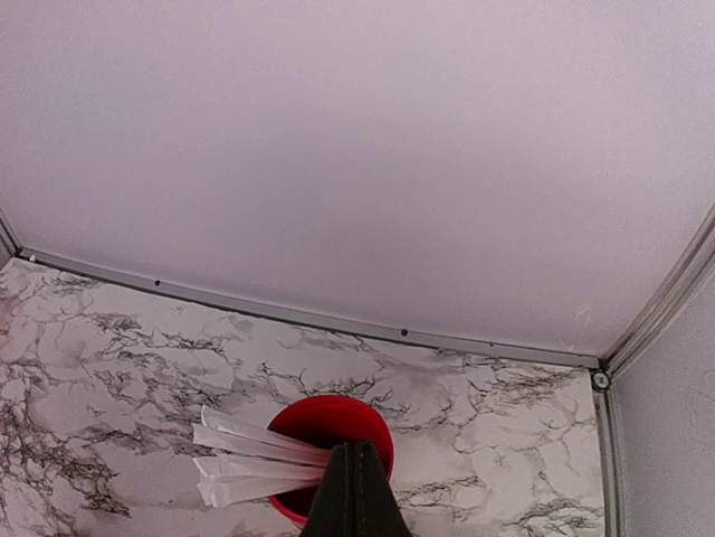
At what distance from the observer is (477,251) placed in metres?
0.432

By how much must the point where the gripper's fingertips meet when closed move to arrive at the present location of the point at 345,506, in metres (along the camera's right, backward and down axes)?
(-0.002, 0.027, -0.004)

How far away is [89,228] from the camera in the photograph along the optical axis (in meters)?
0.553

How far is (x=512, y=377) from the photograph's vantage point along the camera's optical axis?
0.480 meters

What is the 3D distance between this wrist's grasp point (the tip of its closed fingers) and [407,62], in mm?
316

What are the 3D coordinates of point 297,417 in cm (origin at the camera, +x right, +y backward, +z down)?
(-4.3, -30.7, 12.9)

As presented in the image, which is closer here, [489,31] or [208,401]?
[489,31]

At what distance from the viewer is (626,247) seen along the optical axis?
1.234 feet

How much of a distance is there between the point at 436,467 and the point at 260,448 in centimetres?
24.1

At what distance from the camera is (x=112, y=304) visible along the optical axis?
546 mm

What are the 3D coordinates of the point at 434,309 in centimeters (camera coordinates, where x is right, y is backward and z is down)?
(11.6, -51.3, 6.0)

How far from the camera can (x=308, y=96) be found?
347 mm

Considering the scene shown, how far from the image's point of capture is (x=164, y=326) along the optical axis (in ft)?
1.718

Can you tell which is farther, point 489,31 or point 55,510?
point 55,510

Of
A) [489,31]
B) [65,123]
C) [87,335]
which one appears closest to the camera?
[489,31]

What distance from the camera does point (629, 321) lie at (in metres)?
0.452

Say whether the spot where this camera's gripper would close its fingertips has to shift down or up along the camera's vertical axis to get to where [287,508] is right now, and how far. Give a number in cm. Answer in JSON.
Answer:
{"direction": "down", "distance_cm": 12.4}

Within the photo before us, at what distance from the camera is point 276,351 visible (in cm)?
50.4

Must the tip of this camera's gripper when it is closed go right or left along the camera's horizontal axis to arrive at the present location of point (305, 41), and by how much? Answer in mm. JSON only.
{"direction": "left", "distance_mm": 40}

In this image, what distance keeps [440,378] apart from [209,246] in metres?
0.363

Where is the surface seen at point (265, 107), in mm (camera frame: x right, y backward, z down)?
(-84, -363, -159)

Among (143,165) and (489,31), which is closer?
(489,31)

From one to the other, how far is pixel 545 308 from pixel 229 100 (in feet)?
1.514

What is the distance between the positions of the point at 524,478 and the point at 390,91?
1.476 feet

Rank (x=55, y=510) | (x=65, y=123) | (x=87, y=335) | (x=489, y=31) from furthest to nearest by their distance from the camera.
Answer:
(x=87, y=335), (x=65, y=123), (x=55, y=510), (x=489, y=31)

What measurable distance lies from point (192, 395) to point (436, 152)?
40.8 centimetres

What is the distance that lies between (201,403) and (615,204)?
1.772ft
